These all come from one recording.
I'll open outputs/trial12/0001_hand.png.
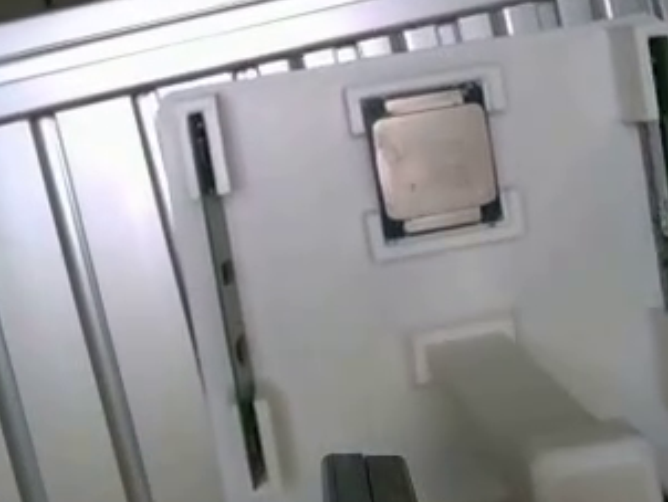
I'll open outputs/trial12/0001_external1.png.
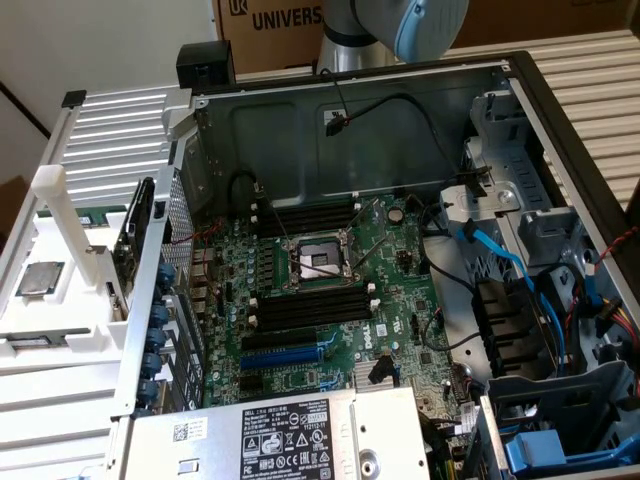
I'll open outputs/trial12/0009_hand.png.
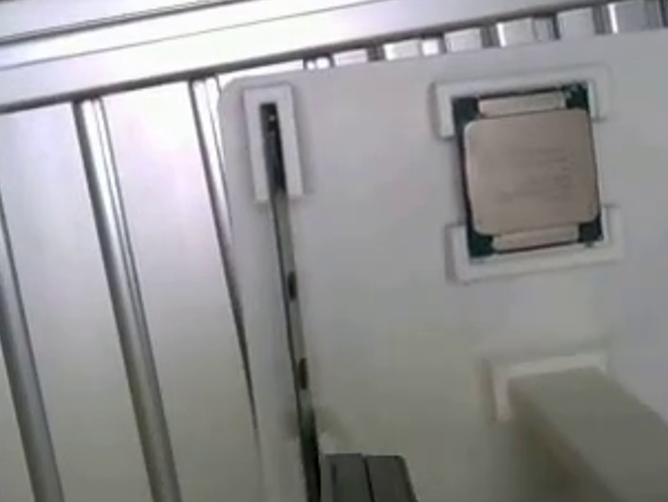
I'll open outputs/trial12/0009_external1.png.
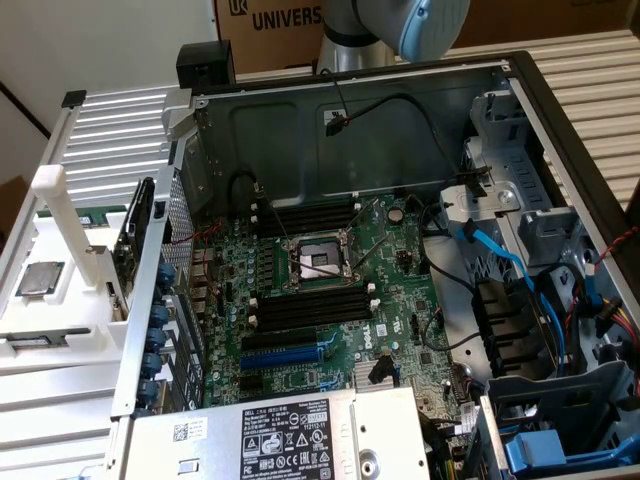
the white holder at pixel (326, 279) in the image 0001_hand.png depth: 334 mm
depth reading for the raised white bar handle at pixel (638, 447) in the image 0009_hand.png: 230 mm
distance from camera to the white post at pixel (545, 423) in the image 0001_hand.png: 230 mm
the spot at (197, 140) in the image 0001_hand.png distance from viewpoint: 301 mm
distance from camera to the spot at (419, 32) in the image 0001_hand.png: 332 mm
